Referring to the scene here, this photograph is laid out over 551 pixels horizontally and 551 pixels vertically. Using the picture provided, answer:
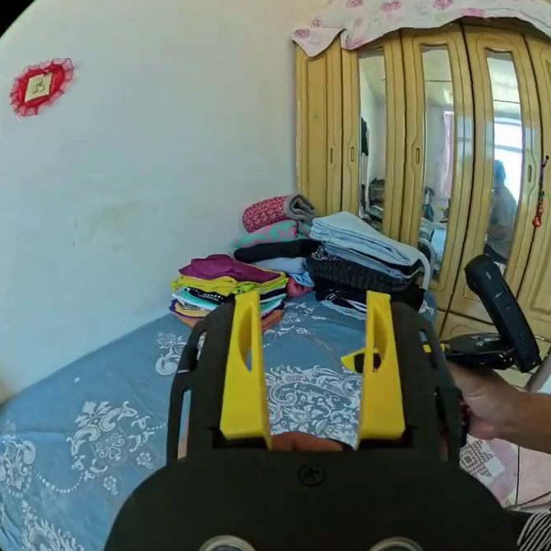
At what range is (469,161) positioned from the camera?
37.27 inches

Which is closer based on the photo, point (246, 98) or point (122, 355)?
point (122, 355)

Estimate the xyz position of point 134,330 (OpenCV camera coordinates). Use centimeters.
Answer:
(-72.5, 25.6, 104.9)

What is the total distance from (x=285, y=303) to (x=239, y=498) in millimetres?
1192

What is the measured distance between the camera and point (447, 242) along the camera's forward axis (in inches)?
47.01

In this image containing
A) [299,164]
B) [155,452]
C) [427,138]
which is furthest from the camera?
[299,164]

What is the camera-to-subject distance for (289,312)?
3.734ft

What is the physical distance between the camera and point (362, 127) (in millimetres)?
1284

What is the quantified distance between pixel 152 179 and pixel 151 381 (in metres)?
0.899

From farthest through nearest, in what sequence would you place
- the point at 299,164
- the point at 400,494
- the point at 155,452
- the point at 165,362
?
the point at 299,164 → the point at 165,362 → the point at 155,452 → the point at 400,494

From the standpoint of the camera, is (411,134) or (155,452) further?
(411,134)

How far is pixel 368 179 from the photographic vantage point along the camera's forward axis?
1409 mm

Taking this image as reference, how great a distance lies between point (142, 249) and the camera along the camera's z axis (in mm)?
1054

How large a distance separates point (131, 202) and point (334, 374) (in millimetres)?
1139

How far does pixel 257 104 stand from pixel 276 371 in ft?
5.233

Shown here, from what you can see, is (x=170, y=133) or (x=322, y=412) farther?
(x=170, y=133)

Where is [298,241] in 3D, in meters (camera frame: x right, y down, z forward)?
(0.121, -0.189, 1.265)

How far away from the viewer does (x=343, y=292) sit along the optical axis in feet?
3.413

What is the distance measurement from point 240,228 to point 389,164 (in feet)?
3.380

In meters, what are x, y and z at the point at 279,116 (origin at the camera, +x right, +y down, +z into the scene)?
(-0.013, -1.171, 1.497)

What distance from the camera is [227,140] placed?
127.0cm

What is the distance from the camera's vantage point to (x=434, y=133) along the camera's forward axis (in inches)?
40.53

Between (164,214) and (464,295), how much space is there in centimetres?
186.5
